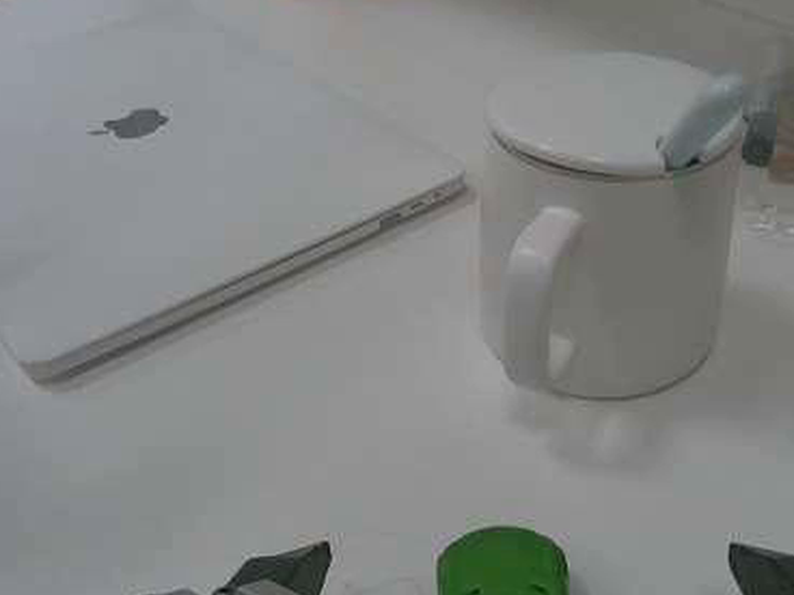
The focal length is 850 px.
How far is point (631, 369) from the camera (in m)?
0.298
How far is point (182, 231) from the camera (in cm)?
37.2
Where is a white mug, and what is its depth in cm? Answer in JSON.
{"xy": [603, 242], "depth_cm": 26.2}
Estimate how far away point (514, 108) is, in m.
0.271
